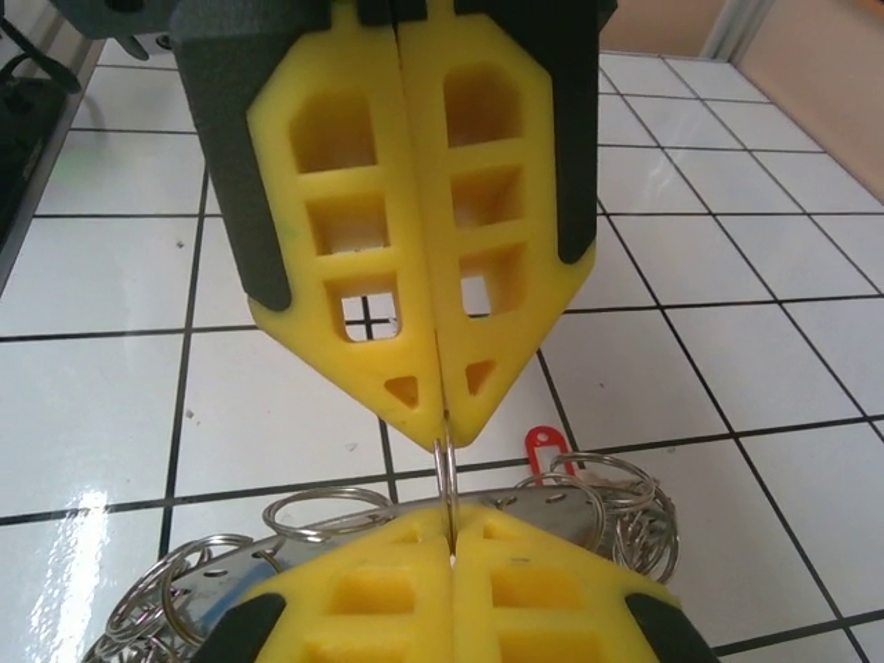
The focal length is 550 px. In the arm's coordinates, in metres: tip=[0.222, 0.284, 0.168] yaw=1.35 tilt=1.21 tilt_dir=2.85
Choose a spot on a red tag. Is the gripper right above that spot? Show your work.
Red tag: pixel (544, 442)
Going straight down, the gripper lands at: (453, 538)
Error right in the image: about 0.080 m
Error up in the image: about 0.115 m
Image right, in the arm's axes = (cos(yaw), sin(yaw)) = (cos(1.35), sin(1.35)) = (0.219, 0.976)
Image up, in the arm's axes = (-sin(yaw), cos(yaw)) = (-0.976, 0.219)
Move = error right * image right + error up * image up = 0.080 * (0.219, 0.976) + 0.115 * (-0.976, 0.219) = (-0.095, 0.103) m
Goal = tip + move = (0.222, 0.284) + (-0.095, 0.103) = (0.127, 0.387) m
Length of the move = sqrt((-0.095)^2 + 0.103^2) = 0.140 m
Lined up (within 0.02 m)? 0.140 >= 0.02, so no
